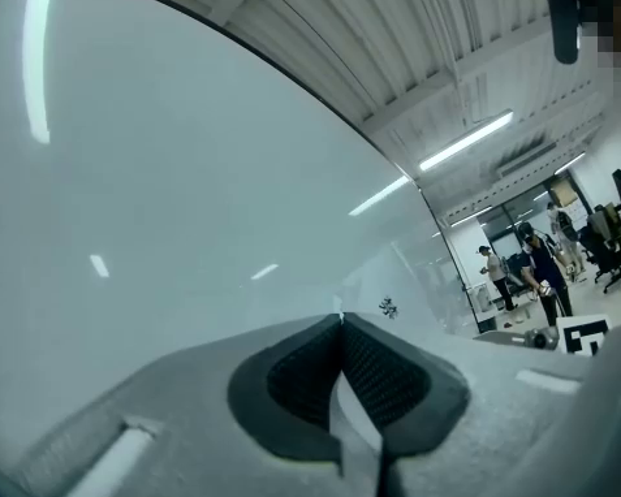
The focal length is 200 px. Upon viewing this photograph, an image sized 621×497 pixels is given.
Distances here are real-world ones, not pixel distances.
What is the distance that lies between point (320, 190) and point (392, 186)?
0.859 ft

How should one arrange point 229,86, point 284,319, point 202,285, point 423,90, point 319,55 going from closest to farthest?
point 202,285, point 284,319, point 229,86, point 319,55, point 423,90

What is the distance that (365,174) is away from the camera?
0.277 metres

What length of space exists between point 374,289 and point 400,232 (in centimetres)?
15.1

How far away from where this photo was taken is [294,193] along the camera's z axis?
148 millimetres

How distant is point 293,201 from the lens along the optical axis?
14.4cm

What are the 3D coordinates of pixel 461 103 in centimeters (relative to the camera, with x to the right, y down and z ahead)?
(135.4, -132.3, 117.4)

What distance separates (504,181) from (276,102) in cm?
487.2

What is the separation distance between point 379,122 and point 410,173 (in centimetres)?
143.5

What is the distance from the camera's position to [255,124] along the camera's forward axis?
14.6 centimetres

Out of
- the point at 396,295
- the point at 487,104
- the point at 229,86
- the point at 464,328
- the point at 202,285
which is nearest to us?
the point at 202,285

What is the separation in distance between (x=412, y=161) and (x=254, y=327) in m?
2.956

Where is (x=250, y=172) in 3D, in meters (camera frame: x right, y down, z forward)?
(-0.041, -0.050, 0.125)

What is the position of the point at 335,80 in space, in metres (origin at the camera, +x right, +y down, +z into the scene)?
(0.151, -1.324, 1.210)

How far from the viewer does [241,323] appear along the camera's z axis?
0.092 meters

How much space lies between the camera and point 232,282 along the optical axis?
9.2cm

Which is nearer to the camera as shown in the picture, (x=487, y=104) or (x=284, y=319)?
(x=284, y=319)

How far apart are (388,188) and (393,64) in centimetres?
159.6

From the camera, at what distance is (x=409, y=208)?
39.2cm

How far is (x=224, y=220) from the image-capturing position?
10.1 cm

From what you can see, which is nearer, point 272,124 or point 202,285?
point 202,285

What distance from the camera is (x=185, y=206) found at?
3.48 inches
